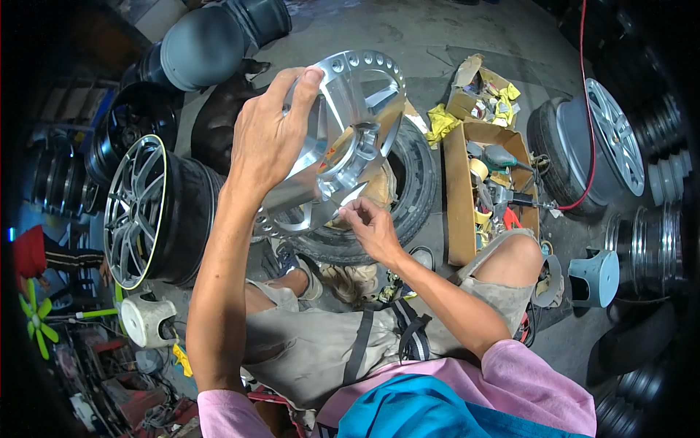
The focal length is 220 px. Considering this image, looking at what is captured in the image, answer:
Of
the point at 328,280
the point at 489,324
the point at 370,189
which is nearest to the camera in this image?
the point at 489,324

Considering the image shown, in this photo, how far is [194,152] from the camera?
79.8 cm

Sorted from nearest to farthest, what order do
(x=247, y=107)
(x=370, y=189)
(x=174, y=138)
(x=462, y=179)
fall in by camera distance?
1. (x=247, y=107)
2. (x=370, y=189)
3. (x=462, y=179)
4. (x=174, y=138)

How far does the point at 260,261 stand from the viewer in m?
0.774

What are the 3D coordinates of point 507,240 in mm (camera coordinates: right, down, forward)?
(284, 24, 352)

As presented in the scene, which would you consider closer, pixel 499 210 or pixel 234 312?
pixel 234 312

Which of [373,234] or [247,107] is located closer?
[247,107]

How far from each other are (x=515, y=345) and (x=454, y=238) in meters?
0.455

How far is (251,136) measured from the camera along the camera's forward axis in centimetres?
17.8

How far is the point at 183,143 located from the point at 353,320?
1.217m

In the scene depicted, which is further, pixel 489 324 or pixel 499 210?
pixel 499 210

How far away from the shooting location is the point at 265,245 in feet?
2.530

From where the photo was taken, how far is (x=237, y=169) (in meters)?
0.185

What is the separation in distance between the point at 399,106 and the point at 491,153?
1.385 ft

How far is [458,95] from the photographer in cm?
62.6

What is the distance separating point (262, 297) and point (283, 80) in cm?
31.2

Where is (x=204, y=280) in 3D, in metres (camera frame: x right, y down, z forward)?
(-0.152, 0.052, 0.183)

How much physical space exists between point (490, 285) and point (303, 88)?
0.407m

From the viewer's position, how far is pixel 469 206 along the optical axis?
59.9cm

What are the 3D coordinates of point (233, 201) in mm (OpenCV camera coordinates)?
(-114, -25, 184)

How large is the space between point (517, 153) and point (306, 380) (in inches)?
36.16

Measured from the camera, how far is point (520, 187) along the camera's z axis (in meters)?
0.632

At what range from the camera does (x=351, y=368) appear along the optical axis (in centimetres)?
33.8
